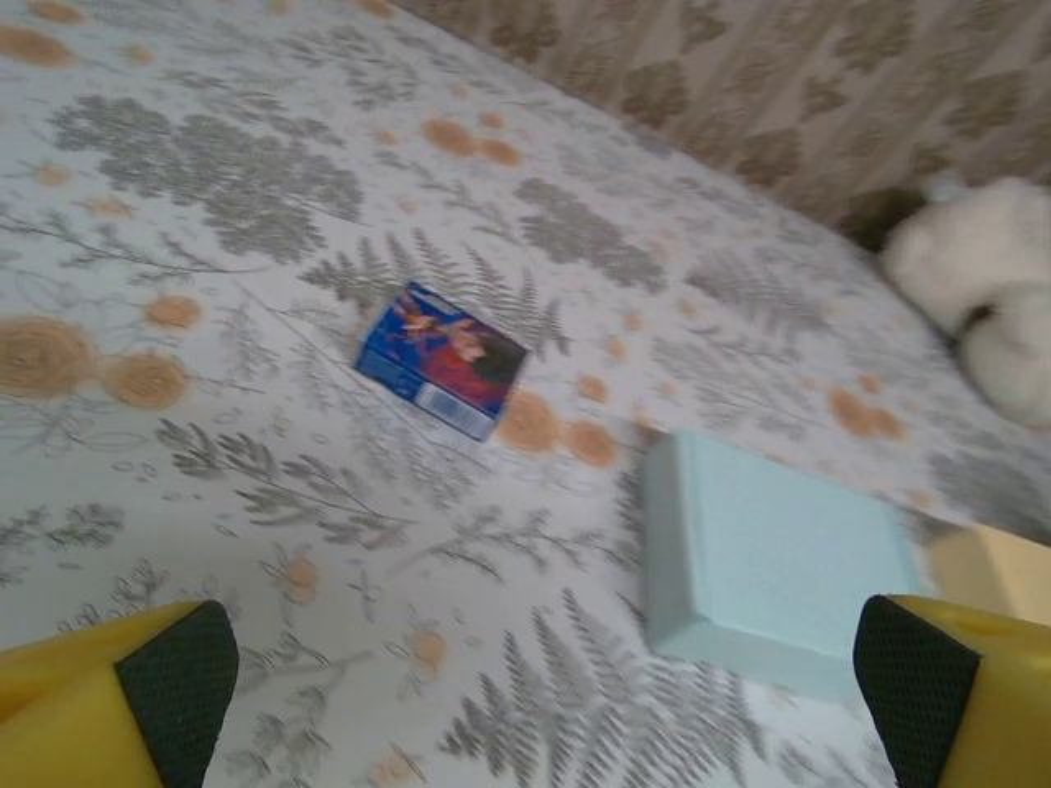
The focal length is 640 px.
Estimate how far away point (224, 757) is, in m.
0.207
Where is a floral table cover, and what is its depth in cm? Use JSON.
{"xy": [247, 526], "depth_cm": 25.1}
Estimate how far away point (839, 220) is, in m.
0.710
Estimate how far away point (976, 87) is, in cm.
59.2
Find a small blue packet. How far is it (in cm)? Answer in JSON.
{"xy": [440, 361], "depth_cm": 30.5}
